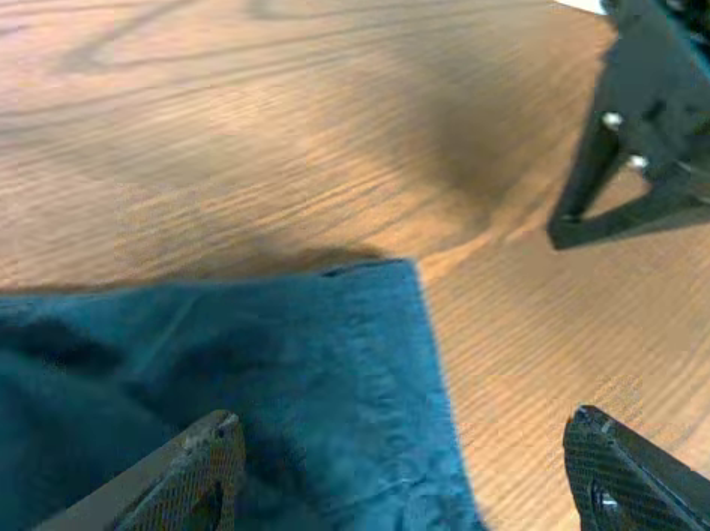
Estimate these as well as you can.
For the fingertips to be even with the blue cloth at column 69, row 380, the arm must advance 0.092 meters.
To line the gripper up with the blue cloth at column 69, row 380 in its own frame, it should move 0.143 meters left and 0.064 meters down.
